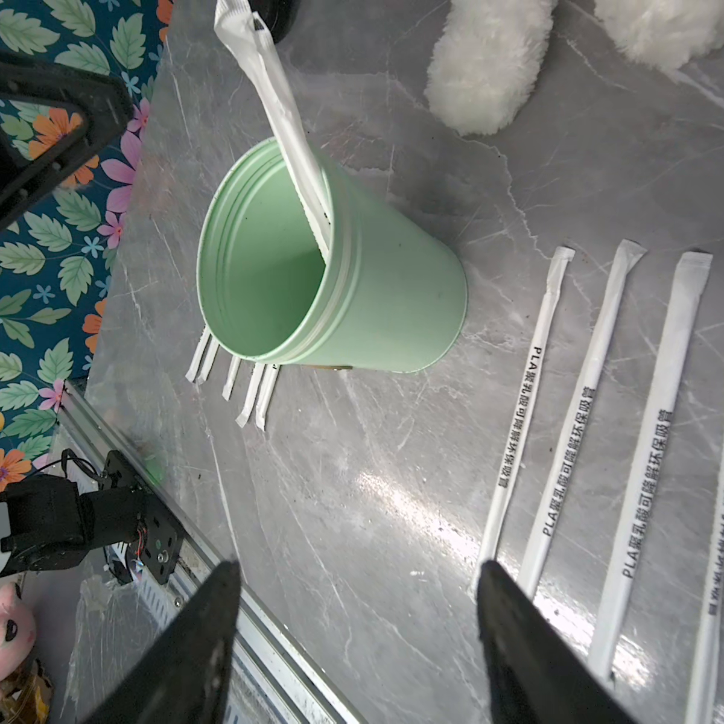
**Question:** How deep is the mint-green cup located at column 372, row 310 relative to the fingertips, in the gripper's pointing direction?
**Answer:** 0.135 m.

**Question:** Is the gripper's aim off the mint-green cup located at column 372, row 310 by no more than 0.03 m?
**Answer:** Yes.

